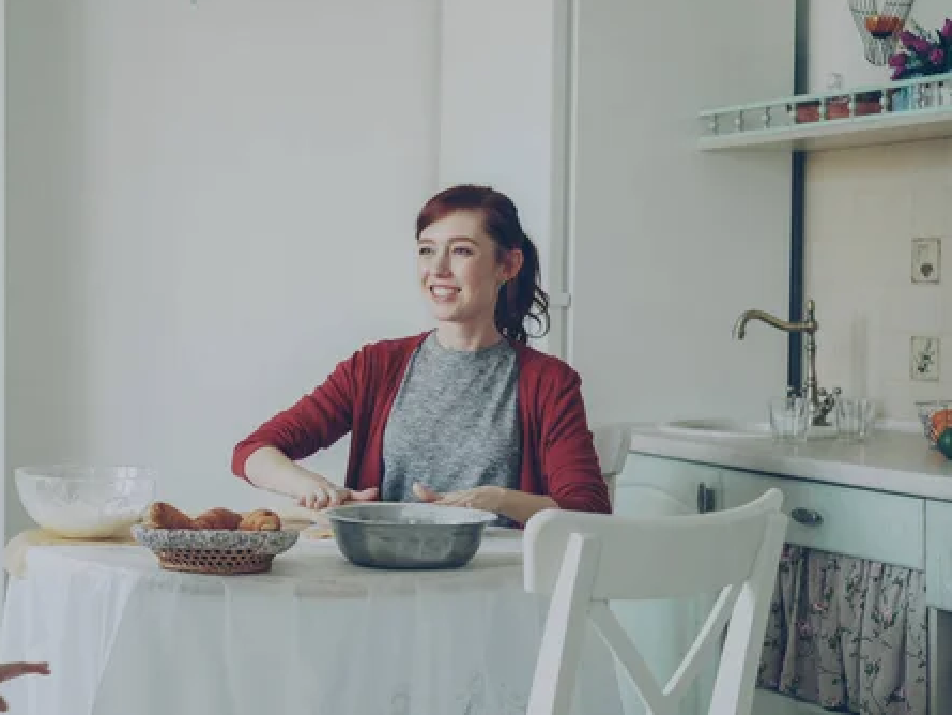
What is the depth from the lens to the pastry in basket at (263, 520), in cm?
193.2
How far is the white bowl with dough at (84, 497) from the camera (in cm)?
206.8
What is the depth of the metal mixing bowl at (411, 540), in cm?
186.6
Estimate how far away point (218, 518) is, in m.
1.93
